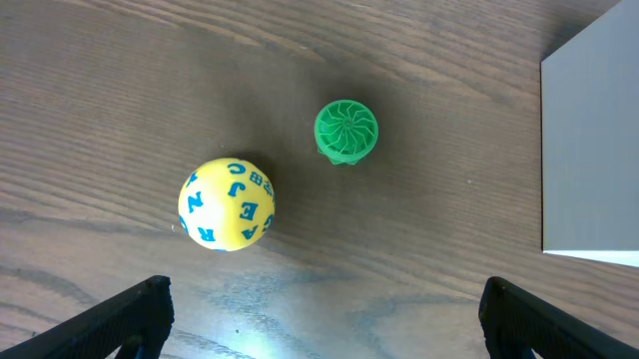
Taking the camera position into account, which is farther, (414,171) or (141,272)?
(414,171)

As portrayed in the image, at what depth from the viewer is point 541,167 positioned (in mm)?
293

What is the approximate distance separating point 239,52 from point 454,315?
29.4 cm

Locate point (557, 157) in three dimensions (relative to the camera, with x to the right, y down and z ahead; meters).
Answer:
(0.198, -0.020, 0.270)

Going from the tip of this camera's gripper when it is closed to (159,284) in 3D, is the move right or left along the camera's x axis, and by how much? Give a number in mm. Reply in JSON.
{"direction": "left", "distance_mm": 44}

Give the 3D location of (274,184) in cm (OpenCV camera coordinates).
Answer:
(-4.0, 0.4, 27.2)

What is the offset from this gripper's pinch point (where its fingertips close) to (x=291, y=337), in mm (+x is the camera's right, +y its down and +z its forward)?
(-23, 87, 153)

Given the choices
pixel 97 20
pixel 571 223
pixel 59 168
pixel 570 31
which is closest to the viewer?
pixel 571 223

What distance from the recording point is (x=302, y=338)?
24.9cm

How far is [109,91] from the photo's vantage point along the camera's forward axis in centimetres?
27.8

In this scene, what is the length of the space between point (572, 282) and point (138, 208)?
0.368m

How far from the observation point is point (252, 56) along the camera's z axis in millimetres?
296

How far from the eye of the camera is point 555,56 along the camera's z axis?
291 millimetres

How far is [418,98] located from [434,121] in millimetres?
26

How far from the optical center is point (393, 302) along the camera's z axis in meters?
0.259

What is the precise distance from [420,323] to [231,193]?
0.180 meters

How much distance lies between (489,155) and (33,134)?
1.287 feet

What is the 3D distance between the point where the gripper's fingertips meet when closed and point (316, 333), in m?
0.177

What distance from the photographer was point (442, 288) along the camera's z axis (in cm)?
26.5

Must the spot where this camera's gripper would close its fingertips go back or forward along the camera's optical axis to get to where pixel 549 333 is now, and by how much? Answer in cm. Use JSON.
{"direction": "back", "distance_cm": 2.8}

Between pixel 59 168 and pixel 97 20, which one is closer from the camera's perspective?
pixel 59 168

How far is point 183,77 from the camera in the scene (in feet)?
0.939

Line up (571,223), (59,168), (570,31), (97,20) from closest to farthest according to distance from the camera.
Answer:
(571,223), (59,168), (97,20), (570,31)

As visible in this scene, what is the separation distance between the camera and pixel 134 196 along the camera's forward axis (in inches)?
10.28

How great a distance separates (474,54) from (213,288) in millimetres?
319

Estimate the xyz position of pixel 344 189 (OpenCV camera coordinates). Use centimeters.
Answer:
(1.9, 0.8, 27.6)
